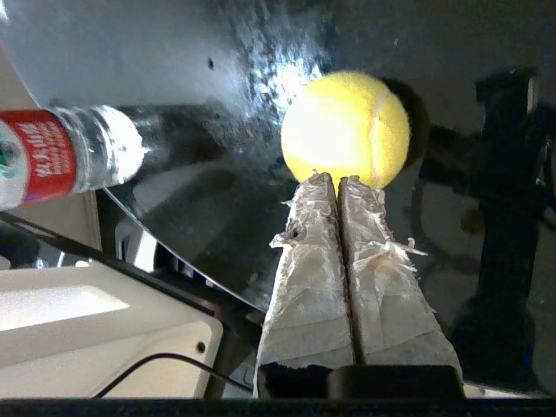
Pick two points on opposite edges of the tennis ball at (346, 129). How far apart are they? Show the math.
True span ≈ 6.6 cm
Edge pixels: (281, 128), (410, 130)
Span in pixels = √((410 − 281)² + (130 − 128)²) = 129 px
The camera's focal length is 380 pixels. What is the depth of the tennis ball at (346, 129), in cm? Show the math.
Distance from the camera = focal length × true span / span in pixels = 380 × 6.6 / 129 = 19.4 cm
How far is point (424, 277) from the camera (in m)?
0.231
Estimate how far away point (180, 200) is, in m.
0.313
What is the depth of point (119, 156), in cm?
29.2
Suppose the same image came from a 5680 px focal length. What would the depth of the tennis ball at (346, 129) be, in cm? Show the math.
Distance from the camera = focal length × true span / span in pixels = 5680 × 6.6 / 129 = 290.6 cm
